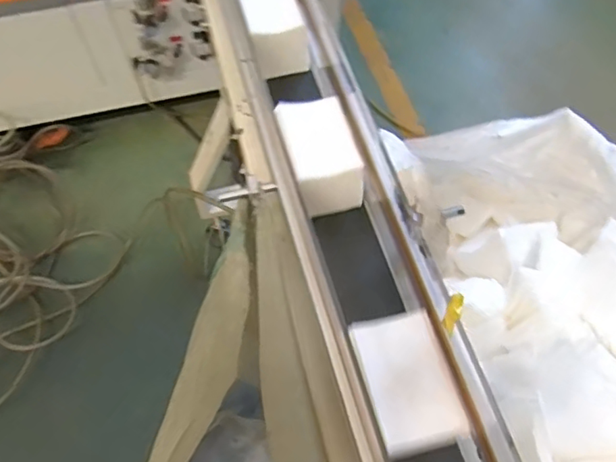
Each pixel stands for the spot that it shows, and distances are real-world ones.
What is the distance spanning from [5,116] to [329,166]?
144.3 centimetres

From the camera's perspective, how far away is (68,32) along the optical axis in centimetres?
158.5

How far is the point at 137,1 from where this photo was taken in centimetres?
155.7

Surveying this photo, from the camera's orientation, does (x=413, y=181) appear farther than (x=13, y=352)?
No

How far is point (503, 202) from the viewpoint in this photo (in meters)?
1.216

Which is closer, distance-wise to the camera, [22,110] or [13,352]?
[13,352]

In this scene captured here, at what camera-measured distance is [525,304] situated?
36.58 inches

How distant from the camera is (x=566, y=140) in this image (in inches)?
42.66

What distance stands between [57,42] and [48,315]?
80.2cm

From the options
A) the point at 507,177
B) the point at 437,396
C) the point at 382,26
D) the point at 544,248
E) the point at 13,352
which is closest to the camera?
the point at 437,396

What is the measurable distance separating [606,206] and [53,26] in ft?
5.006

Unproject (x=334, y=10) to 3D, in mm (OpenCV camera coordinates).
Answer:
(79, -671, 1640)

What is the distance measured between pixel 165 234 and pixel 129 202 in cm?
36.3

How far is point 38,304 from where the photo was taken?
155.2cm

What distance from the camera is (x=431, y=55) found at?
7.244 ft

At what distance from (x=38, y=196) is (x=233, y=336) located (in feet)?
4.788

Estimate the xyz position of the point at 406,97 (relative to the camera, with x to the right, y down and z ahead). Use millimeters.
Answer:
(368, -500, 2021)

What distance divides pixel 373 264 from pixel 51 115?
4.450ft

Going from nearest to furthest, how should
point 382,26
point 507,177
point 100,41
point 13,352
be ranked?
point 507,177 → point 13,352 → point 100,41 → point 382,26

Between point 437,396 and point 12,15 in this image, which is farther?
point 12,15

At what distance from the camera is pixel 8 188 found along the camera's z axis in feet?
5.763

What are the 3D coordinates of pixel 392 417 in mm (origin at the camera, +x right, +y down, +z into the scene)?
(78, 172, 498)

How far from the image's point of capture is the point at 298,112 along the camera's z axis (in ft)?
2.333
